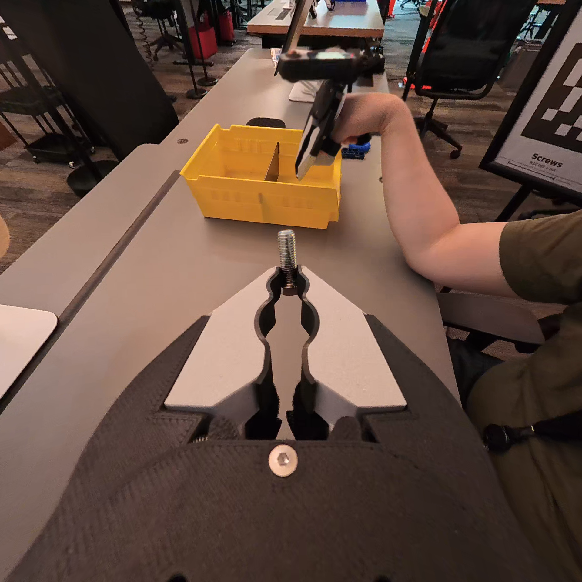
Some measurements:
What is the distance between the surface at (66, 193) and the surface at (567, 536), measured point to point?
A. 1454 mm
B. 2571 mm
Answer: B
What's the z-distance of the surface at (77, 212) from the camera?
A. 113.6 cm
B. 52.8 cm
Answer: B
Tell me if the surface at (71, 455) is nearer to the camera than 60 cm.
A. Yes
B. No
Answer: A
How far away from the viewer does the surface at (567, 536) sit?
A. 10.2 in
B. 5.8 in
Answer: A
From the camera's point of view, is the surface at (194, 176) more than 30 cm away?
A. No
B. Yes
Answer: B
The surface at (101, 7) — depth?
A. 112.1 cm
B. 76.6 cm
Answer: B
